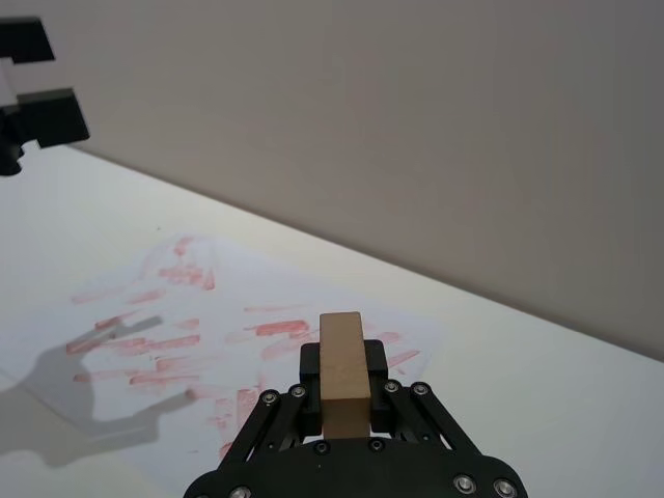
The stamp at (342,357) and point (300,160) differ in depth, and the closer of them is the stamp at (342,357).
In this image, the depth of the paper at (206,323) is roughly 0.340 m.
Measured from the camera, point (496,256) is 0.351 m away.
The distance from the camera to point (51,127) is 0.222 m.
